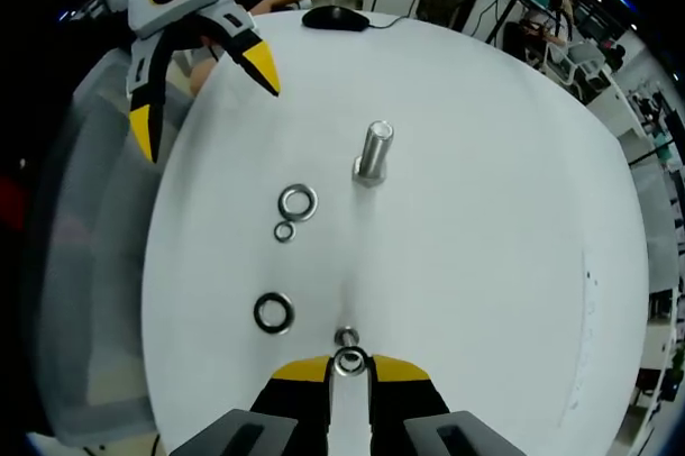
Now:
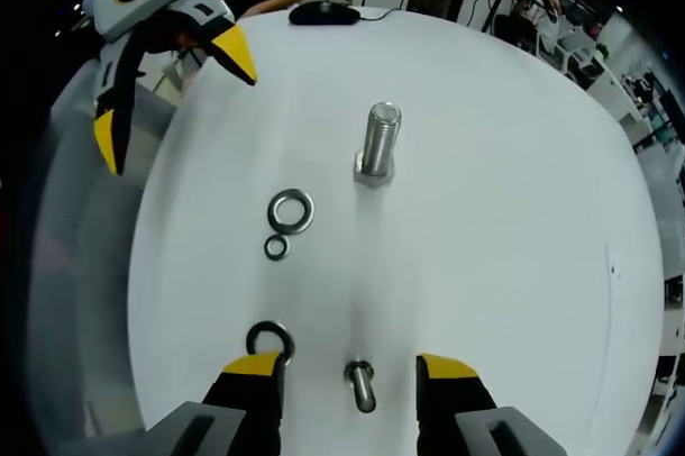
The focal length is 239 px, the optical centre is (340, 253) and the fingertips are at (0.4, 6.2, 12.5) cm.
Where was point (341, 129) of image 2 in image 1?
[344, 134]
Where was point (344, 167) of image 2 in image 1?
[344, 168]
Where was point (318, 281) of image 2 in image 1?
[317, 261]
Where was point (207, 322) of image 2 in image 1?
[219, 293]
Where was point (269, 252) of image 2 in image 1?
[278, 235]
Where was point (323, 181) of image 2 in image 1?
[326, 178]
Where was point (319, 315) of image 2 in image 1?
[317, 288]
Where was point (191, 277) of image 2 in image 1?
[206, 254]
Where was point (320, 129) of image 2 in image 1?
[326, 133]
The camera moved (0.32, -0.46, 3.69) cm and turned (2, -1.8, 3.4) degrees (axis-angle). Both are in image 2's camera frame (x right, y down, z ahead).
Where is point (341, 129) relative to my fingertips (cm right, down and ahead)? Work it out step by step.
Match in image 1: (344, 134)
Lens distortion: small
With the camera's turn undone = (344, 134) rotated by (-2, 1.8, -3.4) degrees = (345, 144)
Disparity in y = 144 - 129 = 15 px
Pixels from centre = 144 - 253 = -109 px
Depth = (focal length * move down - pixels from centre * move ahead) / disparity = (239 * (-0.46) - (-109) * 3.69) / 15 = (-109.94 - (-402.21)) / 15 = 292.27 / 15 = 19.5 cm
Right of the camera ~ 0.1 cm
Down from the camera ~ -11.1 cm
Offset = (right, down, depth) - fingertips = (0.1, -11.1, 19.5) - (0.4, 6.2, 12.5) = (-0.3, -17.3, 7.0) cm
Would closing now pinch that exact spot? no
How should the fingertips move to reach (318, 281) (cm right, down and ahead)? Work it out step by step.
Match in image 1: (317, 261)
Lens distortion: small
With the camera's turn undone = (317, 261) rotated by (-2, 1.8, -3.4) degrees = (325, 270)
Disparity in y = 270 - 281 = -11 px
Pixels from centre = 270 - 253 = 17 px
Depth = (focal length * move down - pixels from centre * move ahead) / disparity = (239 * (-0.46) - 17 * 3.69) / (-11) = (-109.94 - 62.73) / (-11) = -172.67 / (-11) = 15.7 cm
Right of the camera = (x - centre x) * depth / focal length = (318 - 340) * 15.7 / 239 = -1.4 cm
Down from the camera = (y - centre y) * depth / focal length = (281 - 253) * 15.7 / 239 = 1.8 cm
Offset = (right, down, depth) - fingertips = (-1.4, 1.8, 15.7) - (0.4, 6.2, 12.5) = (-1.8, -4.4, 3.2) cm
Would closing now pinch that exact spot? no
